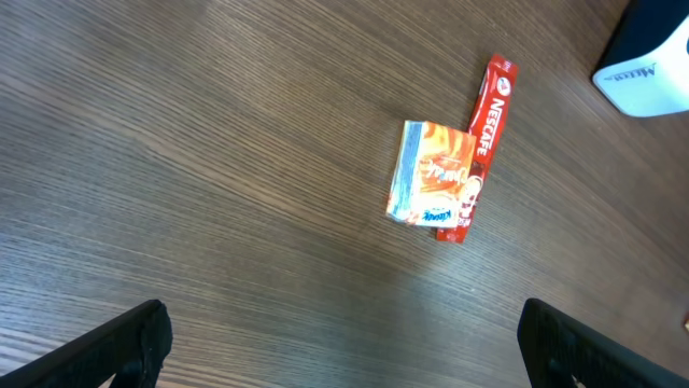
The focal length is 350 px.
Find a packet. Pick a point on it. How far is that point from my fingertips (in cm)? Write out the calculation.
Where the fingertips would meet: at (341, 318), depth ≈ 9.5 cm
Packet: at (489, 116), depth ≈ 28.4 cm
Ahead = object depth - fingertip depth = 28.4 - 9.5 = 18.9 cm
Right of the fingertips ≈ 11.8 cm
Down from the fingertips ≈ -9.7 cm
Total distance = sqrt(ahead^2 + right^2 + down^2) = sqrt(18.9^2 + 11.8^2 + (-9.7)^2) = 24.3 cm
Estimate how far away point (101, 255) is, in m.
0.207
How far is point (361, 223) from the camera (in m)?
0.269
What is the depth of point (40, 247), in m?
0.195
